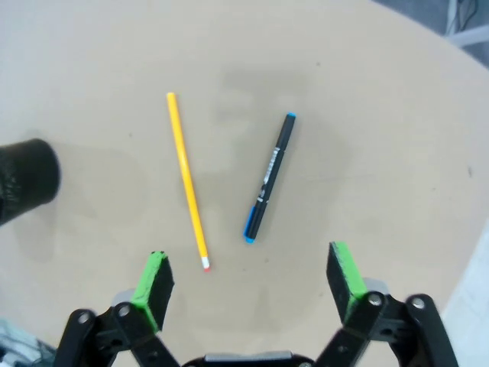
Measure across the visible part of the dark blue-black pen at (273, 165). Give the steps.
Actual span: about 13.1 cm
Edge pixels: (247, 241), (291, 113)
Apparent span = sqrt((291 - 247)^2 + (241 - 113)^2) = 135 px
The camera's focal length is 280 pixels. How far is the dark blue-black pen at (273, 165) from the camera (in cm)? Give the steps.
Distance = focal length * actual span / apparent span = 280 * 13.1 / 135 = 27.2 cm
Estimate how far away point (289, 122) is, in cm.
24.7
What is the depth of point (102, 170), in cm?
26.5
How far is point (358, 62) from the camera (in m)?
0.238
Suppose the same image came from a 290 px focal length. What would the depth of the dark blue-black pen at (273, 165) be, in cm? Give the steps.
Distance = focal length * actual span / apparent span = 290 * 13.1 / 135 = 28.1 cm
